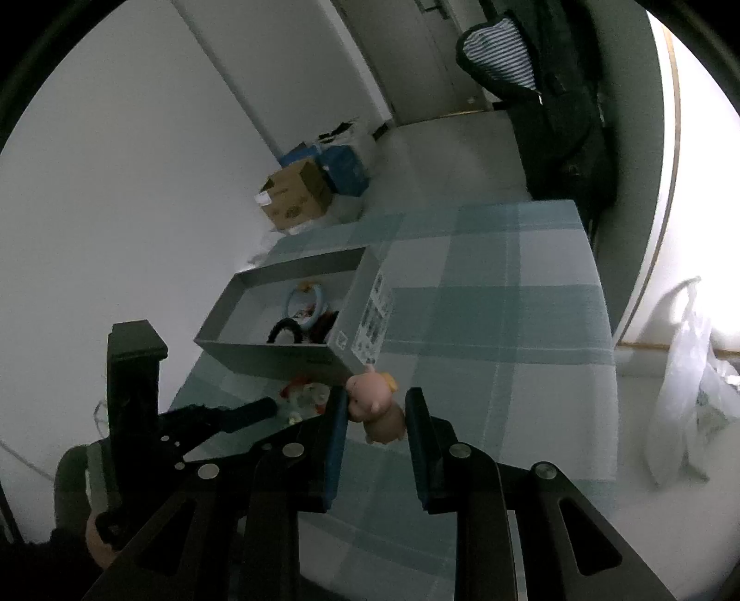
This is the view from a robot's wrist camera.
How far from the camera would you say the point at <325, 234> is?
roughly 390 millimeters
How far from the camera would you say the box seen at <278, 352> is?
roughly 194 millimeters
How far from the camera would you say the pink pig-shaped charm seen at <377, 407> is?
roughly 112 millimeters
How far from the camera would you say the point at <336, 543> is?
roughly 141 millimeters
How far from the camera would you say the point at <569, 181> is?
roughly 311 millimeters
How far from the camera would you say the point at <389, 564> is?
roughly 122 millimeters
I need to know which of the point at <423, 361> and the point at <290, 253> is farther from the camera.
the point at <290, 253>
